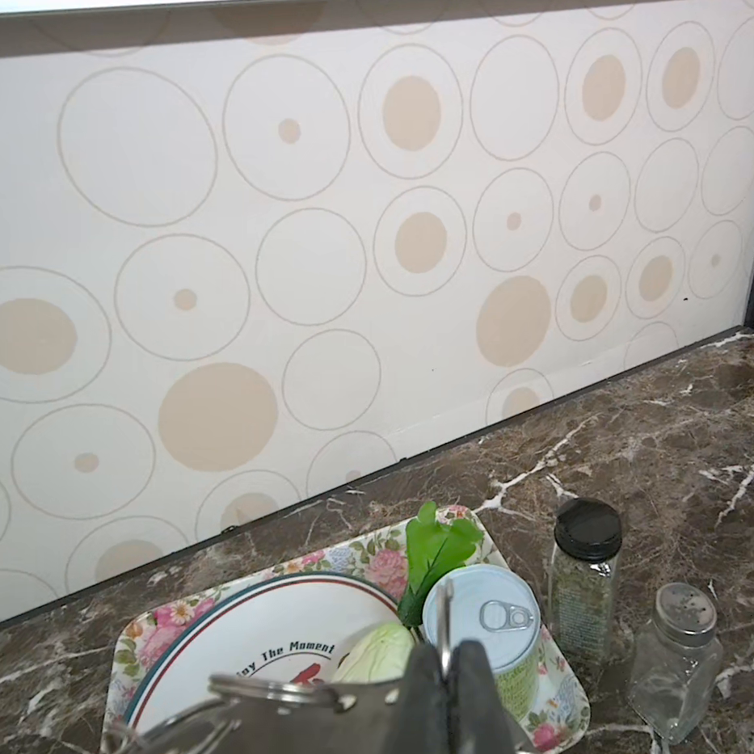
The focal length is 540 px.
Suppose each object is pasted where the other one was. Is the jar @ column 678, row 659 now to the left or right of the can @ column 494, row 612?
left

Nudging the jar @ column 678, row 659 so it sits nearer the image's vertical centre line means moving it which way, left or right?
left

